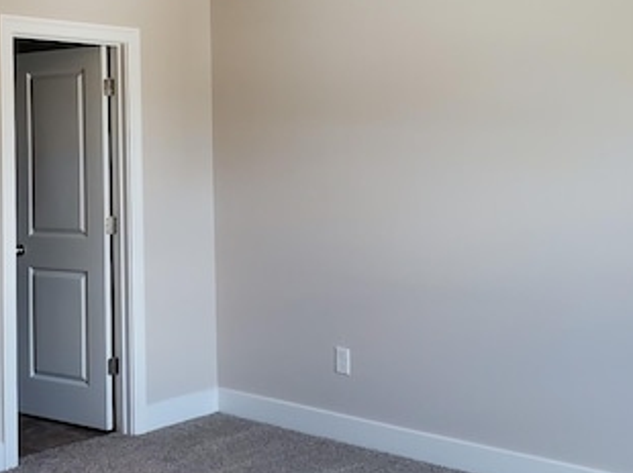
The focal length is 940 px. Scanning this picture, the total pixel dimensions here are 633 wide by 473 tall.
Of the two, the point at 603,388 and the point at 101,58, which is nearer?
the point at 603,388

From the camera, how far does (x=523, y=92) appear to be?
4.03 m

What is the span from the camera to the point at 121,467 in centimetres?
427

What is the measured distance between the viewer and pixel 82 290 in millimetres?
4864

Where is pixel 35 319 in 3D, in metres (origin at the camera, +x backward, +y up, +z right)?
(-5.09, -0.46, -1.53)

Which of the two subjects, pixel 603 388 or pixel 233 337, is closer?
pixel 603 388

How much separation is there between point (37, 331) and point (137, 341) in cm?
68

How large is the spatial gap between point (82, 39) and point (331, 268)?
1.66 meters

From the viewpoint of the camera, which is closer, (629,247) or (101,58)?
(629,247)

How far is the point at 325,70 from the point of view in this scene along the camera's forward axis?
4.66 metres

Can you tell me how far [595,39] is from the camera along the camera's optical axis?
382 centimetres

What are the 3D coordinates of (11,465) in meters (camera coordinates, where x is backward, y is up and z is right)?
(-4.23, -1.03, -1.37)

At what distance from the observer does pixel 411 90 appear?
14.3ft

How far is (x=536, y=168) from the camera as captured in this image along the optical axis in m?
4.03

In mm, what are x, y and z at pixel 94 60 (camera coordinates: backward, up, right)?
(-4677, 899, -1130)

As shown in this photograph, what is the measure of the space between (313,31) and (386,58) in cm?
46

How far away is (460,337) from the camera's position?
4325mm

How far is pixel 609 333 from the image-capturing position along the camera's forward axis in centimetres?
390

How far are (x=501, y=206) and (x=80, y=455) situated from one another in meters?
2.23

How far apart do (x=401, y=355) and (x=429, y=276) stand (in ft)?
1.35

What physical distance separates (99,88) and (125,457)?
1808mm
